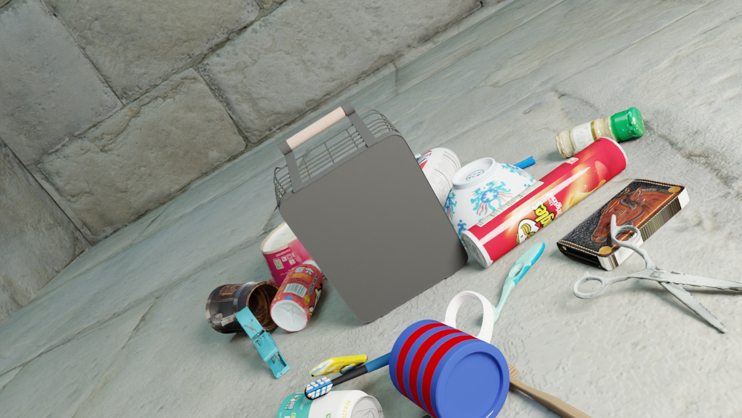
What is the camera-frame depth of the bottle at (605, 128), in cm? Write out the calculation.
Edges: (556, 144), (642, 120)
Physical size parallel to the image plane ≈ 12.5 cm
Apparent size = sqrt((642 - 556)^2 + (144 - 120)^2) = 89 px
Focal length ≈ 530 px
Distance = focal length * physical size / apparent size = 530 * 12.5 / 89 = 74.4 cm
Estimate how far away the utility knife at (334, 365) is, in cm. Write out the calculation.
Edges: (311, 369), (364, 363)
Physical size parallel to the image plane ≈ 5.4 cm
Apparent size = sqrt((364 - 311)^2 + (369 - 363)^2) = 53 px
Distance = focal length * physical size / apparent size = 530 * 5.4 / 53 = 54.0 cm
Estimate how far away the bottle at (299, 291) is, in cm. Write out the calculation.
Edges: (314, 261), (280, 328)
Physical size parallel to the image plane ≈ 11.4 cm
Apparent size = sqrt((314 - 280)^2 + (328 - 261)^2) = 75 px
Distance = focal length * physical size / apparent size = 530 * 11.4 / 75 = 80.6 cm
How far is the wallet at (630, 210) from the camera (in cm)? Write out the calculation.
Edges: (580, 262), (675, 184)
Physical size parallel to the image plane ≈ 12.9 cm
Apparent size = sqrt((675 - 580)^2 + (262 - 184)^2) = 123 px
Distance = focal length * physical size / apparent size = 530 * 12.9 / 123 = 55.6 cm
